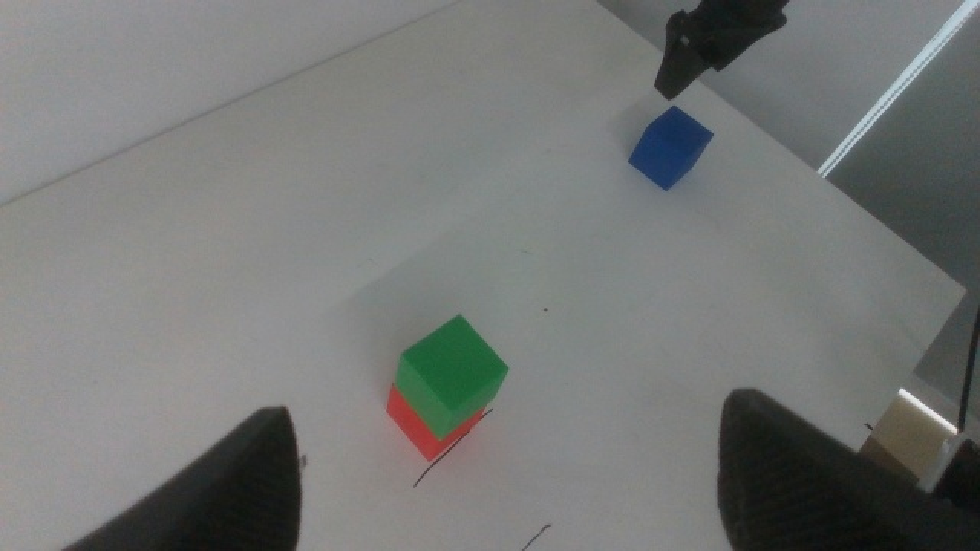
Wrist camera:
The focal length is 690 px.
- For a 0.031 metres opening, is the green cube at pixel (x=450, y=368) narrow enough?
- No
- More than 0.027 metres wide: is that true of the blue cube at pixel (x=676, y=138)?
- Yes
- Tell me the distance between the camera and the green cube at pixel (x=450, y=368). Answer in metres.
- Approximately 0.438 metres.
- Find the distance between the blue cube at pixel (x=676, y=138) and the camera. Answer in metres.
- Estimated at 0.685 metres.
